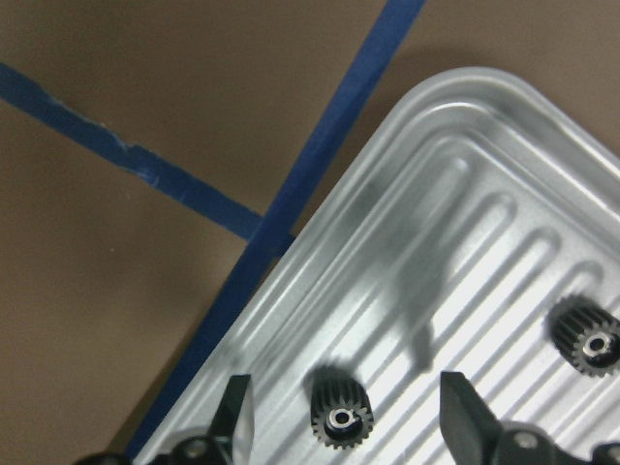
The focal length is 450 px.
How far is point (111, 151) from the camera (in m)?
0.144
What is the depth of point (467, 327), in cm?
15.7
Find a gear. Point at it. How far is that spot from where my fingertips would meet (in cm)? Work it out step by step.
Where the fingertips would meet: pixel (345, 394), depth ≈ 16.0 cm
Gear: pixel (341, 412), depth ≈ 15.5 cm
Ahead = object depth − fingertip depth = 15.5 − 16.0 = -0.5 cm
Right of the fingertips ≈ -0.2 cm
Down from the fingertips ≈ 0.4 cm
Straight-line distance = √(ahead² + right² + down²) = √((-0.5)² + (-0.2)² + 0.4²) = 0.7 cm
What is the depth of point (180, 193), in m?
0.147
